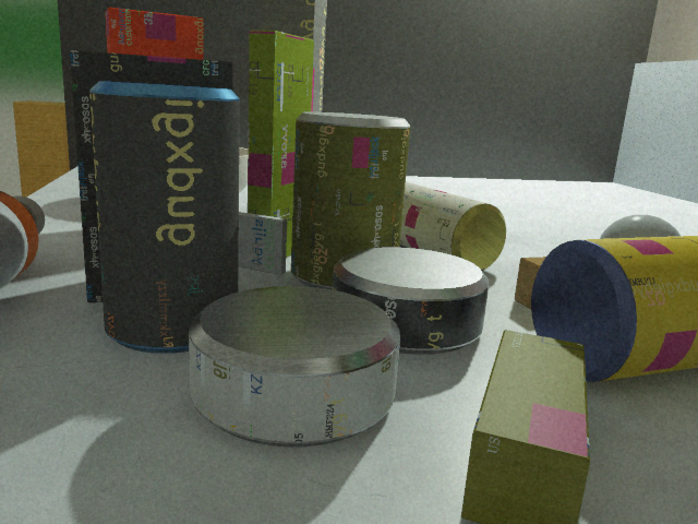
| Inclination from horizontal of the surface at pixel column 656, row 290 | 57° |
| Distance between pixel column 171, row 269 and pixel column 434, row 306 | 12 cm |
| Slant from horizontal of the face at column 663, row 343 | 83° |
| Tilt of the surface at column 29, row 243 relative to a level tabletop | 87° |
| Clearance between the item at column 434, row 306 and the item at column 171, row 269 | 5 cm |
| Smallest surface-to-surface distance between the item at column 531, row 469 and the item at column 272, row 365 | 4 cm |
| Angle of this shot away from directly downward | 74° |
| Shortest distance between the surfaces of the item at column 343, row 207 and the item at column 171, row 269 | 7 cm |
